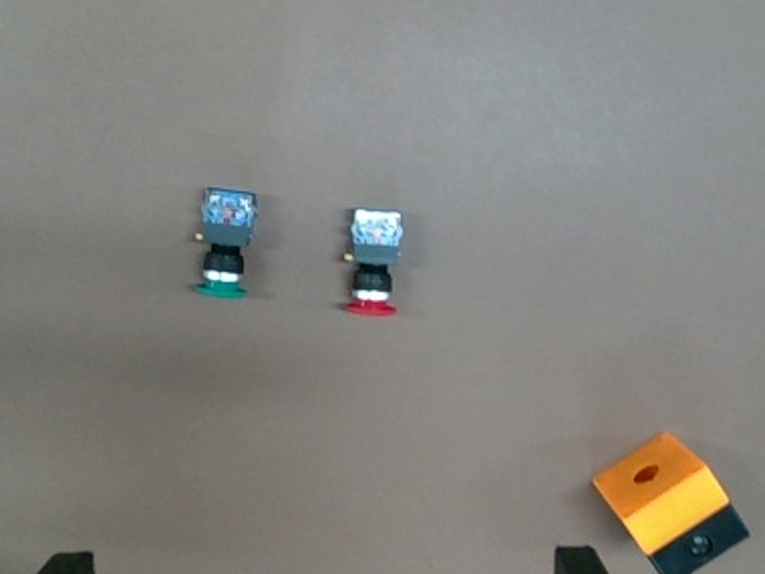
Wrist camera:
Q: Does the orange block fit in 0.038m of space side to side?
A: No
